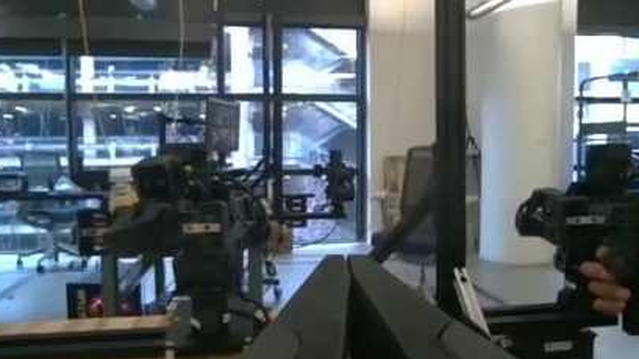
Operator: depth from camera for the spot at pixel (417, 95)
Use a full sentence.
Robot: Relative to the camera, the spot at pixel (417, 95) sits at a depth of 4.47 m.
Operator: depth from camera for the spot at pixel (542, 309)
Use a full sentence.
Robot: Relative to the camera, the spot at pixel (542, 309) sits at a depth of 0.85 m.
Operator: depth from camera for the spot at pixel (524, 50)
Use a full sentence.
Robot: Relative to the camera, the spot at pixel (524, 50) sits at a depth of 4.11 m.
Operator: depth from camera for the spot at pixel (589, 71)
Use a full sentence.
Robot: Relative to the camera, the spot at pixel (589, 71) sits at a depth of 4.55 m.
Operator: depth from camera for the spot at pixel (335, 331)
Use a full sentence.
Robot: Relative to the camera, the spot at pixel (335, 331) sits at a depth of 0.07 m.
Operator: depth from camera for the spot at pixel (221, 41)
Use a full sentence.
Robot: Relative to the camera, the spot at pixel (221, 41) sits at a depth of 4.46 m.
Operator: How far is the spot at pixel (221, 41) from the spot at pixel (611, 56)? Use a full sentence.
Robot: The vector from the spot at pixel (221, 41) to the spot at pixel (611, 56) has a length of 3.50 m.
